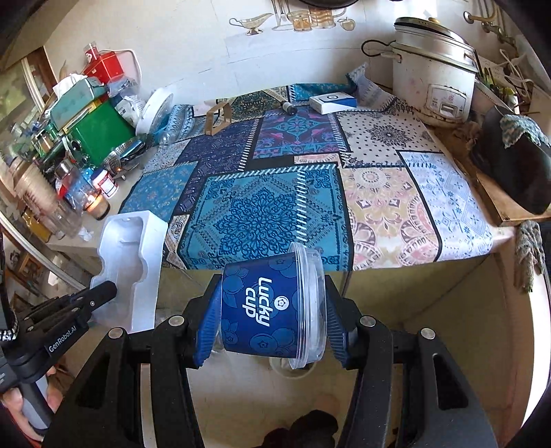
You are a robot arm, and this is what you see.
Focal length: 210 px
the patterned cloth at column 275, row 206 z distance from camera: 314 mm.
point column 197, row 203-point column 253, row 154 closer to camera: Point column 197, row 203.
